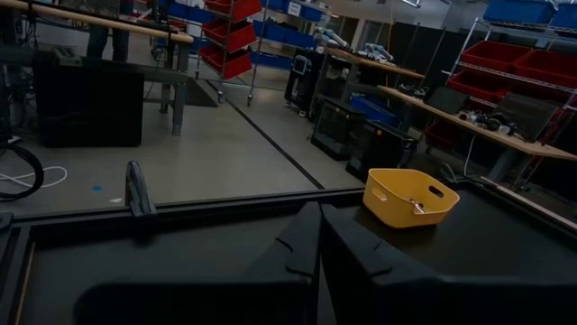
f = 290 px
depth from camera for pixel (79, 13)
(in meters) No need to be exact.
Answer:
Roughly 1.94 m from the viewpoint.
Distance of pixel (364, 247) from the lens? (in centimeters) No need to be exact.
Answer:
Around 7 cm.
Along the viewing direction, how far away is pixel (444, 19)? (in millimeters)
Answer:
About 3636 mm.
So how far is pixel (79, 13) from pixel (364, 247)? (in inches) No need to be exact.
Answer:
101 in or so.
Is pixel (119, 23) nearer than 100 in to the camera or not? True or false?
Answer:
true
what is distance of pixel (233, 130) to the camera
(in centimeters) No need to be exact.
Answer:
Pixel (233, 130) sits about 296 cm away.
